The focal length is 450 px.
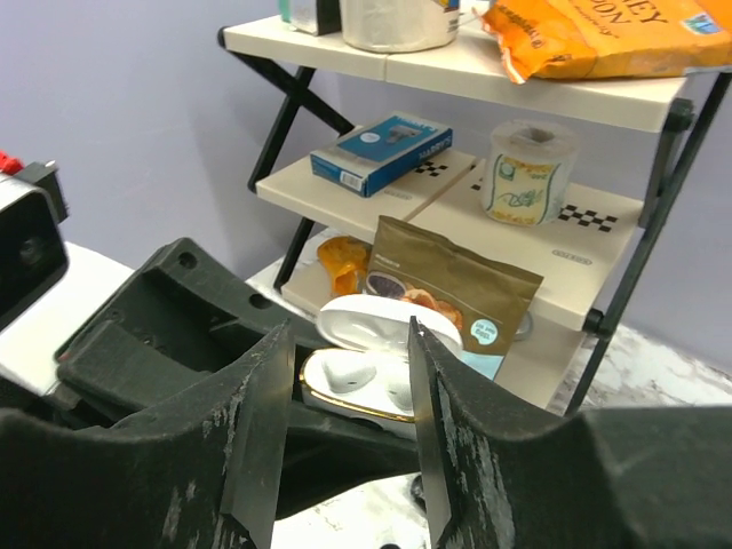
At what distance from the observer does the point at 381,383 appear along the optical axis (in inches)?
6.07

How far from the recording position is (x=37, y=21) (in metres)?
0.49

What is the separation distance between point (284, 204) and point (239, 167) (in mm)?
192

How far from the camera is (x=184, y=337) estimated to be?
18.1 cm

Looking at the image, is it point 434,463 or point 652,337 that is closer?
point 434,463

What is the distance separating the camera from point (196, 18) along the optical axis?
0.61m

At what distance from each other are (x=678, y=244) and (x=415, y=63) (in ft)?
1.50

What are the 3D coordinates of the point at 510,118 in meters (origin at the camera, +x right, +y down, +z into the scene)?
(0.214, -0.239, 0.674)

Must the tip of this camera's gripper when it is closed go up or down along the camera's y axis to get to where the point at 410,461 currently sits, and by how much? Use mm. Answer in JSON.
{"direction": "down", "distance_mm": 44}

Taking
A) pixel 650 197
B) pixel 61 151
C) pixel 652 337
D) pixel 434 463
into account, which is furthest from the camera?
pixel 652 337

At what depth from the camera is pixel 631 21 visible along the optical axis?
33.2 cm

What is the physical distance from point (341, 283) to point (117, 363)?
56.0 cm

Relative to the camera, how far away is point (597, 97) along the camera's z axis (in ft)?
1.03

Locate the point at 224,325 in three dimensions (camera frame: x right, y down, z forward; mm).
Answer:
(-58, 19, 179)

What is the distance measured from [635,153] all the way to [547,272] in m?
0.24

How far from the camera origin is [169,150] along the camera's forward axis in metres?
0.66

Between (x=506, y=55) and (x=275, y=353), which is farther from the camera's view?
(x=506, y=55)

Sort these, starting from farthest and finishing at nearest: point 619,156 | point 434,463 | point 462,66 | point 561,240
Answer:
1. point 619,156
2. point 561,240
3. point 462,66
4. point 434,463

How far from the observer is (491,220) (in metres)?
0.56

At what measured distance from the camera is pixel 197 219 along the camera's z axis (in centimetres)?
74.7

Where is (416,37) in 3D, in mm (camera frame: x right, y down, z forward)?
(42, -213, 396)

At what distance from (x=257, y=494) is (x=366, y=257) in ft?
2.04

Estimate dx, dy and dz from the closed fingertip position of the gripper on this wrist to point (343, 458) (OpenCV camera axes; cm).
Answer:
(-0.3, 4.5, 1.0)

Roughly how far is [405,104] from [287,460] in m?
0.73

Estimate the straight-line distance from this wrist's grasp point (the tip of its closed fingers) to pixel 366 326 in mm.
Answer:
12

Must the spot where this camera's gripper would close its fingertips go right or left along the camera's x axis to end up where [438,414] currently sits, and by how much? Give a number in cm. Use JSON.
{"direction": "right", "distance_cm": 1.9}

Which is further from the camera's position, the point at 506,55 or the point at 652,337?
the point at 652,337
